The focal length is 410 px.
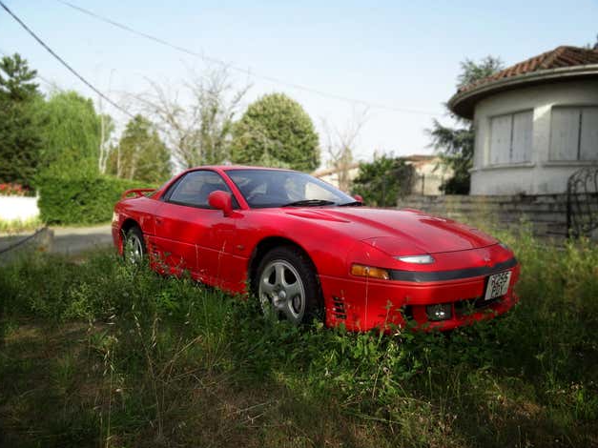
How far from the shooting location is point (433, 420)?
1877mm

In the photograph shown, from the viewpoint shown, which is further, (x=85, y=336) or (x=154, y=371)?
(x=85, y=336)

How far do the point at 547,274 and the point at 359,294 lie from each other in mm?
3013

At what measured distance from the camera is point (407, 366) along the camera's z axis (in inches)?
93.5

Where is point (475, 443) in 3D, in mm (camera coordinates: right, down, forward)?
(752, 937, 1744)

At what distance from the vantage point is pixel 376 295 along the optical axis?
2.37 meters

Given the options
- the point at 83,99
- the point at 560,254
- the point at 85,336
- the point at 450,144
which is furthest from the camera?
the point at 83,99

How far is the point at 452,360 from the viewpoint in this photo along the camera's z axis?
7.79ft

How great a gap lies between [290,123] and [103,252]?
1167 inches

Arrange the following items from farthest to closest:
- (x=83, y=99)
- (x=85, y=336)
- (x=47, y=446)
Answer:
(x=83, y=99)
(x=85, y=336)
(x=47, y=446)

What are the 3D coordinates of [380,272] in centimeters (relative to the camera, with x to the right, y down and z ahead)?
(47, 28, 237)

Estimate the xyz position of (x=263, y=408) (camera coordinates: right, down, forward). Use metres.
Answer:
(-0.17, 0.90, 1.99)

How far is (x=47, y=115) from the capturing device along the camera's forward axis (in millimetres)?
25715

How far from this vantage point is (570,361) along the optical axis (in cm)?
245

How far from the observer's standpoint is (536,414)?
78.3 inches

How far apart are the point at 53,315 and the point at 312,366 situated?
2.19 metres

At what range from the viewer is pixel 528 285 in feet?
13.3

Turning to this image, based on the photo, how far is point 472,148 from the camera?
57.9ft

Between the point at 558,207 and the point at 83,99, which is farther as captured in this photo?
the point at 83,99

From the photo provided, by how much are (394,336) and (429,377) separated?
1.00ft

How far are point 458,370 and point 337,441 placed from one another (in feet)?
2.90

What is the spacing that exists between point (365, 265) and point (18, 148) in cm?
2415
